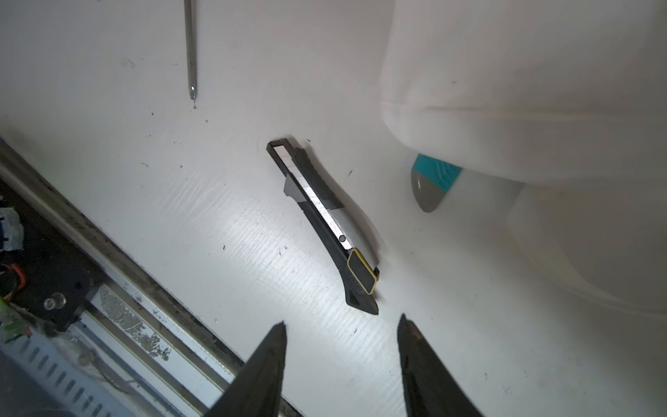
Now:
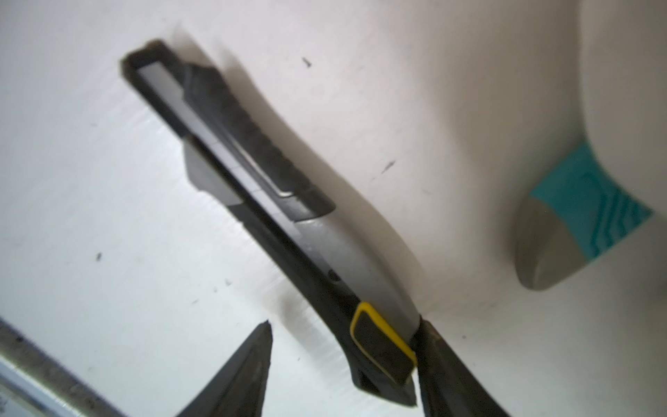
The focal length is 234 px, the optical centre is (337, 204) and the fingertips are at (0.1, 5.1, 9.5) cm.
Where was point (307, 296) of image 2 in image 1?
[327, 248]
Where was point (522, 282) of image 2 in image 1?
[423, 209]
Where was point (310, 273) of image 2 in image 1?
[331, 236]
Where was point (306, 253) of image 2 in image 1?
[330, 226]
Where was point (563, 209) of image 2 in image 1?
[424, 172]
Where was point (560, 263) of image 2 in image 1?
[432, 195]
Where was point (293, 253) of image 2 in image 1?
[324, 226]
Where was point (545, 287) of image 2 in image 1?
[432, 209]
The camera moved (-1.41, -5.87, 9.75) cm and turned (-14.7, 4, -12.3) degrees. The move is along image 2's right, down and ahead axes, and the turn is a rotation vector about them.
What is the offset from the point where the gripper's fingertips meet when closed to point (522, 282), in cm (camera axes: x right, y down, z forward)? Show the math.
Match in image 1: (423, 209)
Lens distortion: small
Without the rotation = (423, 209) rotated by (14.7, -4, 12.3) degrees = (410, 166)
Parallax in y = 166 - 282 = -116 px
Pixels from centre = 166 - 204 = -38 px
Depth = (focal length * move down - pixels from centre * move ahead) / parallax = (234 * (-5.87) - (-38) * 9.75) / (-116) = (-1373.58 - (-370.5)) / (-116) = -1003.08 / (-116) = 8.6 cm
Right of the camera: about 6.8 cm
Down from the camera: about 2.7 cm
From the fingertips = (right, down, depth) - fingertips = (6.8, 2.7, 8.6) - (0.1, 5.1, 9.5) = (6.7, -2.4, -0.9) cm
Between the fingers? no
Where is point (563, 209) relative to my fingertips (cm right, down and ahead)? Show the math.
Match in image 1: (424, 172)
Lens distortion: small
Without the rotation = (424, 172) rotated by (14.7, -4, 12.3) degrees = (422, 128)
Parallax in x = 422 - 563 = -141 px
Pixels from centre = 422 - 337 = 85 px
Depth = (focal length * move right - pixels from centre * move ahead) / parallax = (234 * (-1.41) - 85 * 9.75) / (-141) = (-329.94 - 828.75) / (-141) = -1158.69 / (-141) = 8.2 cm
Right of the camera = (x - centre x) * depth / focal length = (563 - 337) * 8.2 / 234 = 7.9 cm
Down from the camera = (y - centre y) * depth / focal length = (209 - 204) * 8.2 / 234 = 0.2 cm
From the fingertips = (right, down, depth) - fingertips = (7.9, 0.2, 8.2) - (0.1, 5.1, 9.5) = (7.8, -4.9, -1.3) cm
Between the fingers? no
